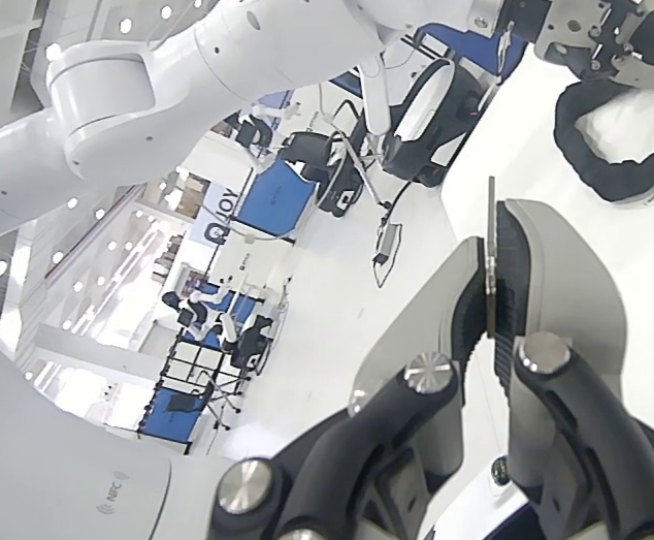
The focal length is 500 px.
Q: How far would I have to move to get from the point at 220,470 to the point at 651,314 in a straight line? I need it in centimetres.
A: 43.3
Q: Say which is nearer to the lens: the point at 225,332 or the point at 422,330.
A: point at 422,330
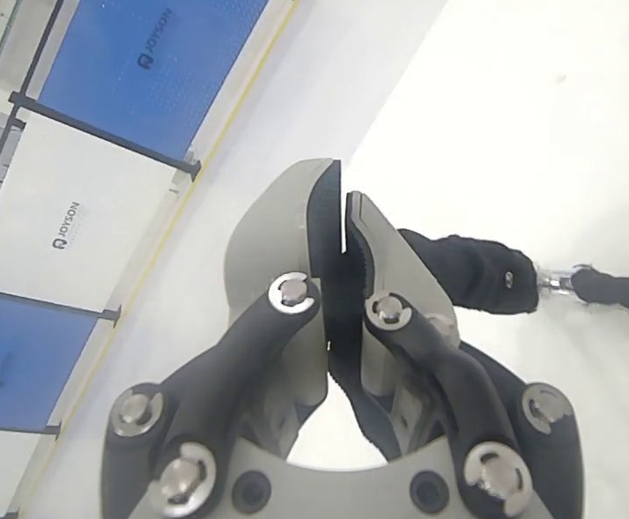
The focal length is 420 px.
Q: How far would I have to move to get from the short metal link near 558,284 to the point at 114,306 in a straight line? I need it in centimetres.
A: 387.7
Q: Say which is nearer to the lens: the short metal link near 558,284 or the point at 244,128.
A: short metal link near 558,284
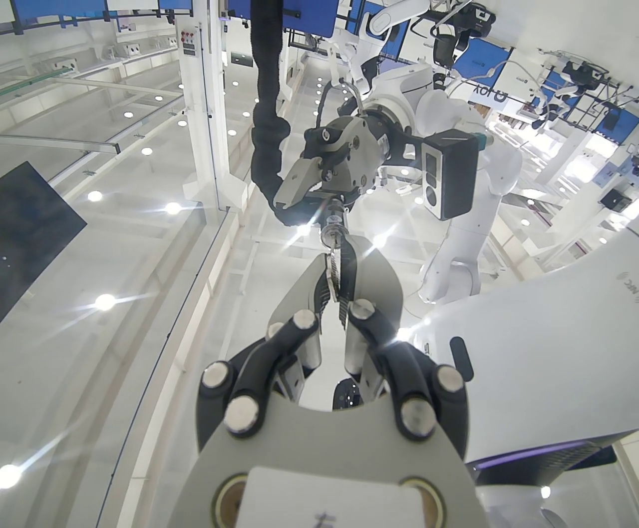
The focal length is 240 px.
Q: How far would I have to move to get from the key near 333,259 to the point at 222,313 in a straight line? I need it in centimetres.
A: 379.6
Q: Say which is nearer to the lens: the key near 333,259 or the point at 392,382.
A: point at 392,382
